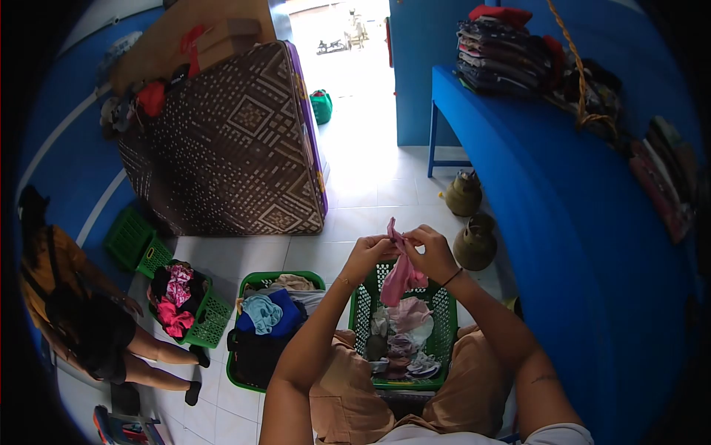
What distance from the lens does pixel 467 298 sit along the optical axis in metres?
0.35

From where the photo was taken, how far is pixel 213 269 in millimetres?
1401

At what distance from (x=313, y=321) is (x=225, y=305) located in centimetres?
118.3

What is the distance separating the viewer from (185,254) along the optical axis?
5.045 feet

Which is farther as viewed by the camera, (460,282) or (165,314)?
(165,314)

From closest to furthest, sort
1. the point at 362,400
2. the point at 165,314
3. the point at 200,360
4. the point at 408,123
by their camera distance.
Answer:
1. the point at 362,400
2. the point at 165,314
3. the point at 200,360
4. the point at 408,123

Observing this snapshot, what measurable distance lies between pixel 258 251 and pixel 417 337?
1168mm

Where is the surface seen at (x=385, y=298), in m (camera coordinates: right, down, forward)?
(0.059, 0.214, 0.634)

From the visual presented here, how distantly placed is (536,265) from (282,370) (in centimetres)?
52.5

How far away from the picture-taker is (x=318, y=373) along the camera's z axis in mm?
317

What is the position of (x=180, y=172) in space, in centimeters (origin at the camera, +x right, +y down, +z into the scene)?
(-131.1, -36.2, 119.6)

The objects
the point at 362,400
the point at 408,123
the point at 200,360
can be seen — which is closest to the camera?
the point at 362,400

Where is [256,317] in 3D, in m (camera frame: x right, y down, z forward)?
(-0.436, 0.372, 0.785)

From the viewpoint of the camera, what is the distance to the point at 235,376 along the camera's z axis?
2.193ft

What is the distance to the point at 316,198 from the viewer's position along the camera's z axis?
4.269 ft

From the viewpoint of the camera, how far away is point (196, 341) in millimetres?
856

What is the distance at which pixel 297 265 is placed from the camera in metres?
1.35

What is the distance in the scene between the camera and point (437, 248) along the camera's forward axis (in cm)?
37.5

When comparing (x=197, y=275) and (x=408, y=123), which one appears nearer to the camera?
(x=197, y=275)

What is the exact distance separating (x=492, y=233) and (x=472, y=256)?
0.17 meters

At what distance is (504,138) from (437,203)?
104.1 cm

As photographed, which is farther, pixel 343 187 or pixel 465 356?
pixel 343 187

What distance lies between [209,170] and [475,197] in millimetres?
1707
